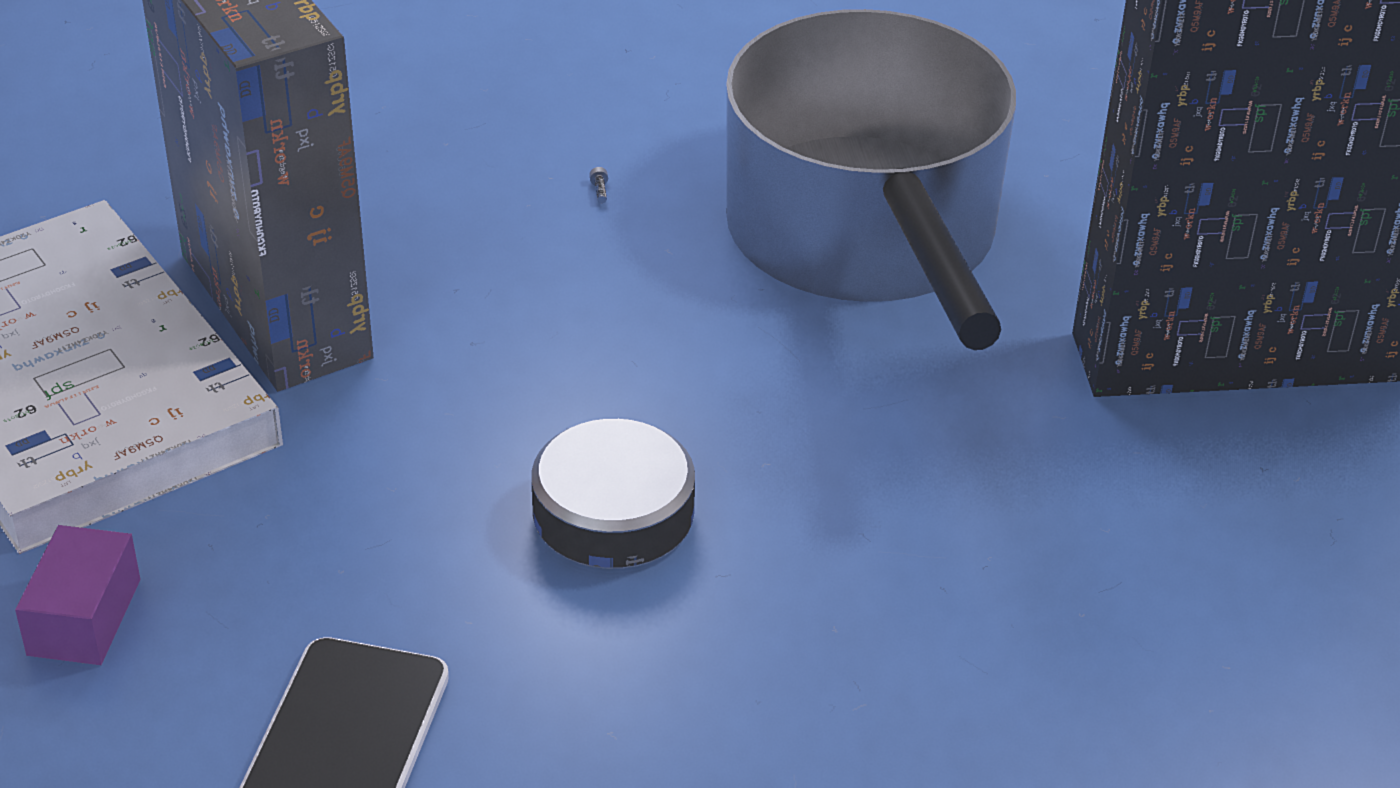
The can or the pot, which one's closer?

The can

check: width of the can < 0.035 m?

No

